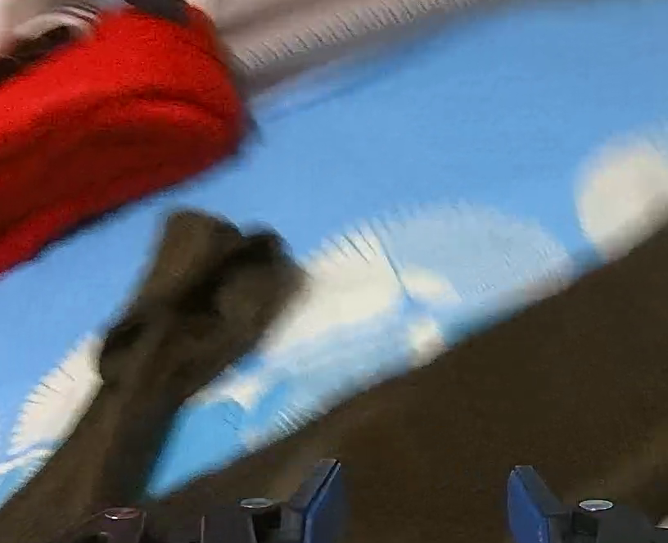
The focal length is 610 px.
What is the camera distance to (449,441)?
0.40 metres

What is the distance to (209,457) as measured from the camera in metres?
0.47

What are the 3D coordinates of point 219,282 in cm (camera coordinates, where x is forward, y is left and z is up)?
(61.8, 11.7, -1.0)

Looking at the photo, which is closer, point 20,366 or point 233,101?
point 20,366

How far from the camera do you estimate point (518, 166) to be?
2.108 feet

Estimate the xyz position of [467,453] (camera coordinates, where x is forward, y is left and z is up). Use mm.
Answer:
(387, -87, -120)

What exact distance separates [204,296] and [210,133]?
34.5cm

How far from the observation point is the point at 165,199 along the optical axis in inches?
35.39

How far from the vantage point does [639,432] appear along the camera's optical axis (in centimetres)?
34.8

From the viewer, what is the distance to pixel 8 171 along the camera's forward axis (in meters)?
0.81

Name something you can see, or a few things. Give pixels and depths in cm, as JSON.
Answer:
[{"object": "pants", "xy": [637, 358], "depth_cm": 39.5}, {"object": "folded red blanket", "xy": [72, 135], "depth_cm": 79.9}]

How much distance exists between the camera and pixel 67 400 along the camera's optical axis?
1.964 feet

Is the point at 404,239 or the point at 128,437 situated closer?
the point at 128,437

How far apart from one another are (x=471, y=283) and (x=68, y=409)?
1.392ft

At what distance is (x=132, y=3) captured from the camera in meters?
0.93

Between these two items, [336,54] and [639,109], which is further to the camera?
[336,54]

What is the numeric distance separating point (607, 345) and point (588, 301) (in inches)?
1.96

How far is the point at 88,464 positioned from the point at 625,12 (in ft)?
3.47
